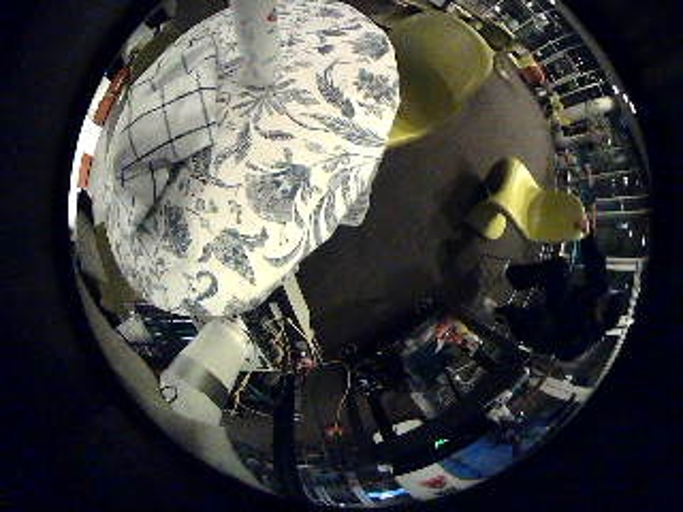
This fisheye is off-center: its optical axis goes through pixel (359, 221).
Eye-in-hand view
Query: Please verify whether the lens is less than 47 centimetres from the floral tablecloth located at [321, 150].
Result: yes
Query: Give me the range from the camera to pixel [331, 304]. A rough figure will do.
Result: 95 centimetres
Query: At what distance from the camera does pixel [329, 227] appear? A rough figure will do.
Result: 21 centimetres
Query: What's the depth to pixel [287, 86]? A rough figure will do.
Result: 19 centimetres
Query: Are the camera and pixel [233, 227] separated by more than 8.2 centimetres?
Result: yes
